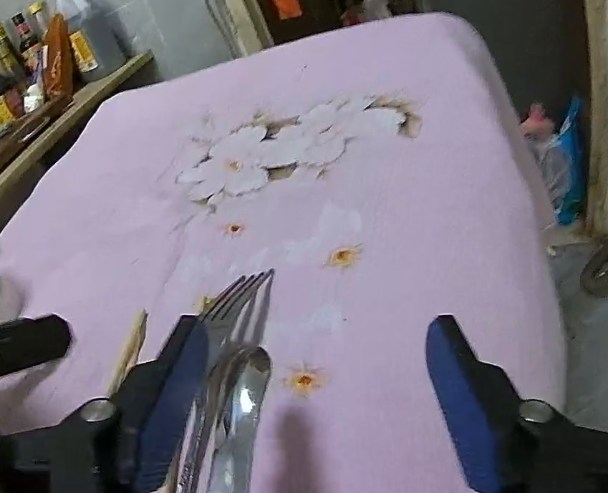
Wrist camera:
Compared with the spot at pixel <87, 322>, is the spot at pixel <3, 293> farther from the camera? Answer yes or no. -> Yes.
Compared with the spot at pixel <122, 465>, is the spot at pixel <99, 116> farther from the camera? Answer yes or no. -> Yes.
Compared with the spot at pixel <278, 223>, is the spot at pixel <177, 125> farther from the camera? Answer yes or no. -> Yes.
